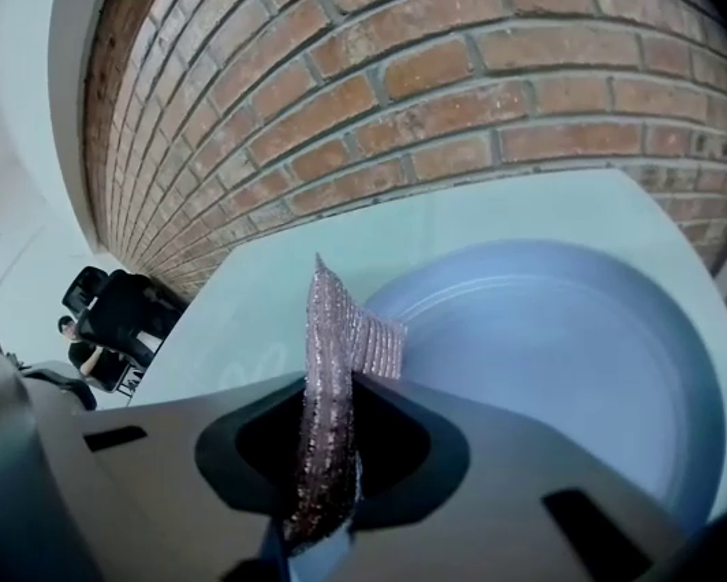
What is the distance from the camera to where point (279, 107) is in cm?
21.3

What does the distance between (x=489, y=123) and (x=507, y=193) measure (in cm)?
8.9

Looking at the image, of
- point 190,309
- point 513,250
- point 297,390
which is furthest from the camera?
point 190,309

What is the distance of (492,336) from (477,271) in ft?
0.149

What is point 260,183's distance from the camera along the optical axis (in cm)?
33.0

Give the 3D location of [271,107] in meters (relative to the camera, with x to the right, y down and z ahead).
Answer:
(-0.127, -0.268, 0.213)

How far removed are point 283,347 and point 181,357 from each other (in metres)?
0.241

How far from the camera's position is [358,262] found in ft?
0.788

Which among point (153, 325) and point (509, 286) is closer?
point (509, 286)

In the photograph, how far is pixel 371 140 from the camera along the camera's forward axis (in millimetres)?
240

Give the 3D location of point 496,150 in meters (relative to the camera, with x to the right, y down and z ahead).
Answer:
(0.178, -0.175, 0.212)

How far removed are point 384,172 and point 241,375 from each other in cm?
32.6

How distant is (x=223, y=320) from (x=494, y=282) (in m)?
0.349

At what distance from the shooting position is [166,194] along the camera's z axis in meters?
0.396

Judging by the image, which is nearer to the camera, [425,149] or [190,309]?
[425,149]

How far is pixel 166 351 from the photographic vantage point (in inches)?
11.87

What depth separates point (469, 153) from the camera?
0.225 m

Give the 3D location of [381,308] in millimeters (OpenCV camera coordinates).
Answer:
(13, 12, 148)

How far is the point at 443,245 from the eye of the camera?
20.5 cm

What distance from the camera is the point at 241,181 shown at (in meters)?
0.331

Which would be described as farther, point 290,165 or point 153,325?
point 153,325

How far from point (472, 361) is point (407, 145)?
26.2cm

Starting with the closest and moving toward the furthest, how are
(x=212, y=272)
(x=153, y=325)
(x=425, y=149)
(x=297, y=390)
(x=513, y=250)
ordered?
(x=297, y=390) < (x=513, y=250) < (x=425, y=149) < (x=212, y=272) < (x=153, y=325)
